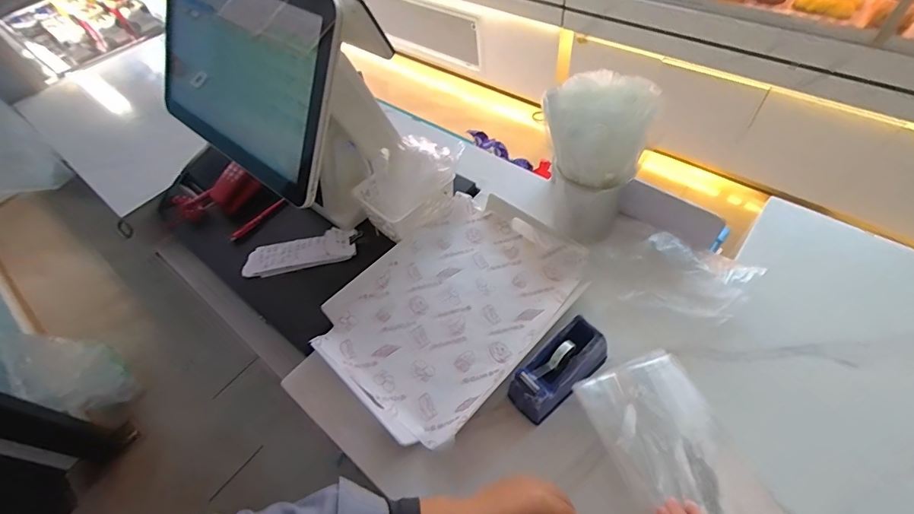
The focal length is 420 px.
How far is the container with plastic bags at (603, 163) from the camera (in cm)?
61.0
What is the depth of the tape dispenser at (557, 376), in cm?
54.0
